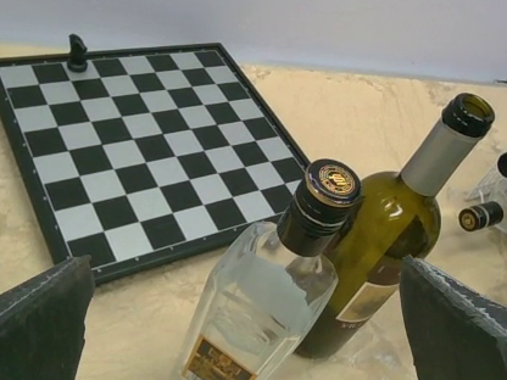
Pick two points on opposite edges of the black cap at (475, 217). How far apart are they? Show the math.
True span ~ 5.7 cm
Edge pixels: (459, 223), (502, 209)
Span in the image = sqrt((502 - 459)**2 + (223 - 209)**2) = 45 px
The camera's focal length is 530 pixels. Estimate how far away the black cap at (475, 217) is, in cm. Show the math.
Distance from the camera = focal length * true span / span in the image = 530 * 5.7 / 45 = 67.1 cm
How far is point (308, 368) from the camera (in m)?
0.488
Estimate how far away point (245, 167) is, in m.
0.605
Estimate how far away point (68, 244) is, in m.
0.473
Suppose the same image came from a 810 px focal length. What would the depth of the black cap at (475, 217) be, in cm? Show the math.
Distance from the camera = focal length * true span / span in the image = 810 * 5.7 / 45 = 102.6 cm
